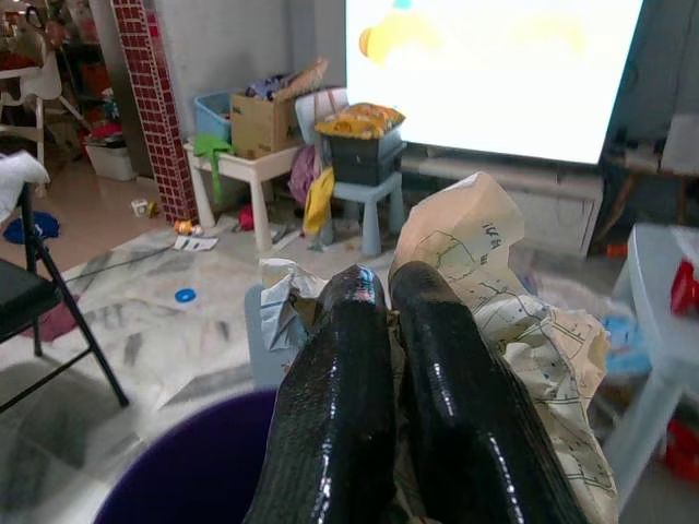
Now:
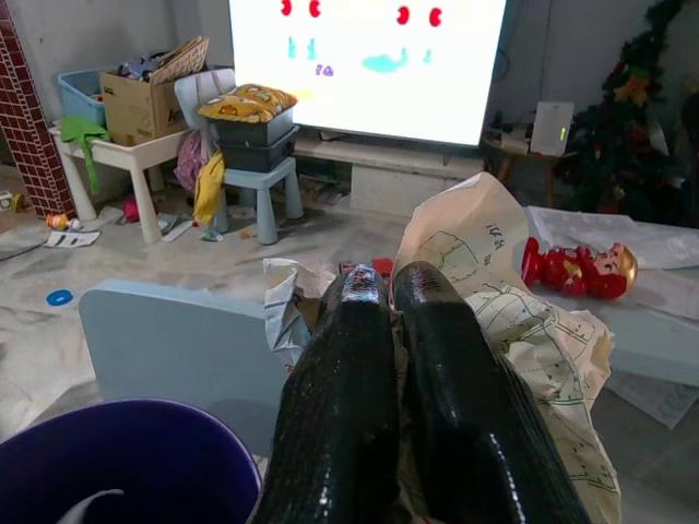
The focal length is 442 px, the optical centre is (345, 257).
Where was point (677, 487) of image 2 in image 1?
out of view
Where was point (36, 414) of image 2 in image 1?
[167, 398]
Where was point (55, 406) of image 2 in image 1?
[182, 393]
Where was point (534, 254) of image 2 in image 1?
[690, 279]
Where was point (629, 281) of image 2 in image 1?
out of view
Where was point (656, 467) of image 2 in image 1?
out of view
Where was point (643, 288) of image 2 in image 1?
out of view
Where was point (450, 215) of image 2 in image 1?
moved
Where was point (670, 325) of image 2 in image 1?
out of view
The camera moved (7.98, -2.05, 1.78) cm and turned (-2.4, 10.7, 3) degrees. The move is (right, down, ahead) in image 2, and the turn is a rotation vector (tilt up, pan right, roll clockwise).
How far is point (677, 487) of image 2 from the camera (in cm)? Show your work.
In image 1: out of view, so can't triangulate
Depth ≈ 94.8 cm
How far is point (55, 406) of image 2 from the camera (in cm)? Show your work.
In image 1: (182, 393)
Lens distortion: small
Without the rotation = (182, 393) rotated by (2.4, -10.7, -3) degrees = (91, 396)
Shift in x = 91 - 55 = 36 px
Pixels from centre = 91 - 345 = -254 px
Depth = (focal length · move right - pixels from centre · move ahead) / shift = (442 · 7.98 - (-254) · 1.78) / 36 = (3527.16 - (-452.12)) / 36 = 3979.28 / 36 = 110.5 cm
